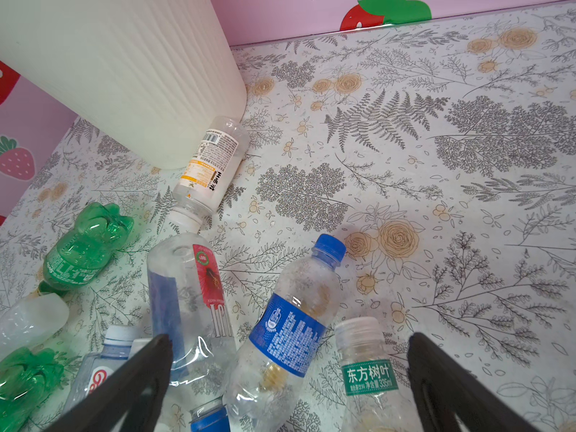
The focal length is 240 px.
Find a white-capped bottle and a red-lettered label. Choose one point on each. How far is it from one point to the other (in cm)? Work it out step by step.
White-capped bottle: pixel (377, 411), depth ≈ 17.1 cm
Red-lettered label: pixel (206, 263), depth ≈ 26.0 cm
Offset across the image ≈ 17.1 cm
Depth offset = 26.0 − 17.1 = 8.9 cm
Distance = √(offset across the image² + depth offset²) = √(17.1² + 8.9²) = 19.3 cm
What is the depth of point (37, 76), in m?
0.252
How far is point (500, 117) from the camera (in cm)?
27.7
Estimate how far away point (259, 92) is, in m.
0.422
